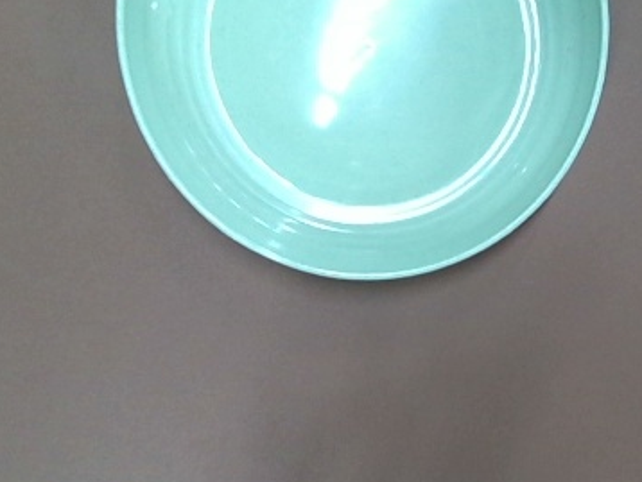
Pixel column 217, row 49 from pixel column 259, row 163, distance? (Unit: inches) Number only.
2.0

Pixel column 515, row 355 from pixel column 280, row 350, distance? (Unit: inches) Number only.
4.4

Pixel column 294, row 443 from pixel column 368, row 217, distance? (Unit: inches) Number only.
4.5

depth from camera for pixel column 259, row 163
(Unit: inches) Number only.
12.5

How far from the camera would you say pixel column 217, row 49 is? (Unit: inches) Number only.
12.5

